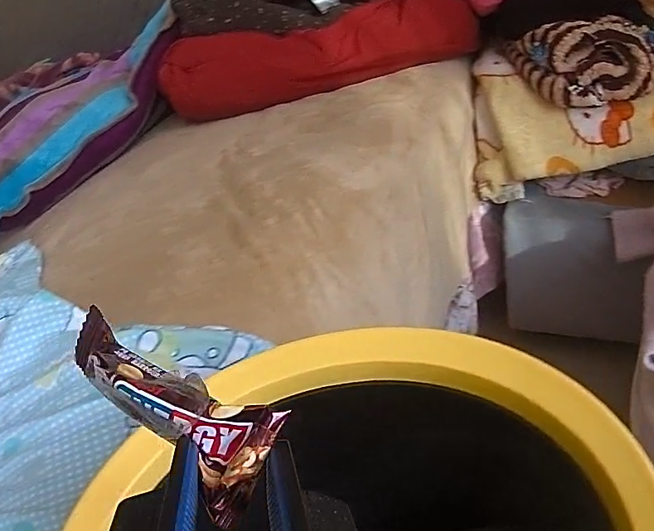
checking depth order, point (x=130, y=161) or point (x=482, y=421) nearer the camera?
Point (x=482, y=421).

Which of the two, point (x=605, y=183) or point (x=287, y=303), is further from the camera?
Point (x=605, y=183).

From the camera, how far is point (x=149, y=313)? Report lengths in mm. A rough figure will do. Say it as you would aloud.
Three hundred ninety-seven millimetres.

